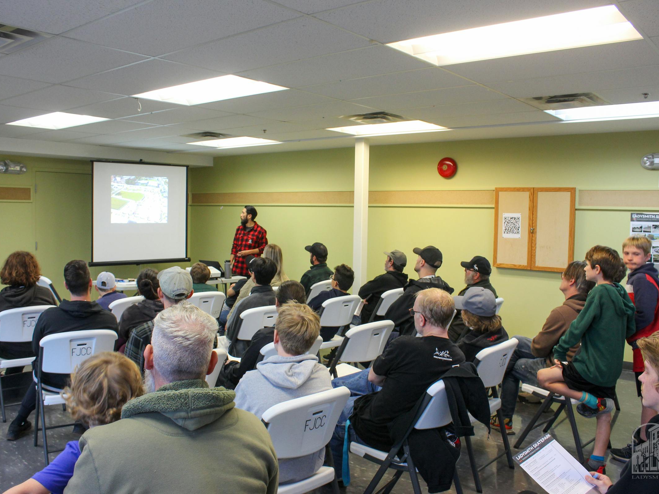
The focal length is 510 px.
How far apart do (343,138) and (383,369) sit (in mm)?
4433

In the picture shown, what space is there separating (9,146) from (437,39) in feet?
20.4

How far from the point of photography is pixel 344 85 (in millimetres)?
3688

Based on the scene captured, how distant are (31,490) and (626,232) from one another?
5727 millimetres

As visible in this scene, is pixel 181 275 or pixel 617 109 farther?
pixel 617 109

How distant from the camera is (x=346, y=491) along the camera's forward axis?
116 inches

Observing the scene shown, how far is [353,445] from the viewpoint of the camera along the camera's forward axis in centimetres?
258

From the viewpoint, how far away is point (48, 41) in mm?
2765

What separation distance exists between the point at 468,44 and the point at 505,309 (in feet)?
13.1

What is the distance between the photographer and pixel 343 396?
2.06 metres

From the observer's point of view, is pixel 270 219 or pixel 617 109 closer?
pixel 617 109

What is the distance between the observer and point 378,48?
2831 mm

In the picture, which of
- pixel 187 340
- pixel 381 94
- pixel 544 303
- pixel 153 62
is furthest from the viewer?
pixel 544 303

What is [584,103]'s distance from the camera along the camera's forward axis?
13.6ft

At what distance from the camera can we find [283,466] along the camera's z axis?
2.09 meters

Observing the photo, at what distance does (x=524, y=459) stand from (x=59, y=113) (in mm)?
5464

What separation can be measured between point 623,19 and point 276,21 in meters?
1.68

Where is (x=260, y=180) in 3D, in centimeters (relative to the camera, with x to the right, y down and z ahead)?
(-117, -113, 864)

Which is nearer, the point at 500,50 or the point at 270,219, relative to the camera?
the point at 500,50

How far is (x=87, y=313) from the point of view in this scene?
3.19 metres

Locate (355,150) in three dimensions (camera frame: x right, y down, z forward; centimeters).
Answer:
(35, -133, 706)

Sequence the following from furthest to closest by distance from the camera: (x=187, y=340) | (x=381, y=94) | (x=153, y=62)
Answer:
(x=381, y=94), (x=153, y=62), (x=187, y=340)

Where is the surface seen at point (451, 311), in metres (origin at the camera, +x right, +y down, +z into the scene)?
(0.59, 0.31, 2.51)
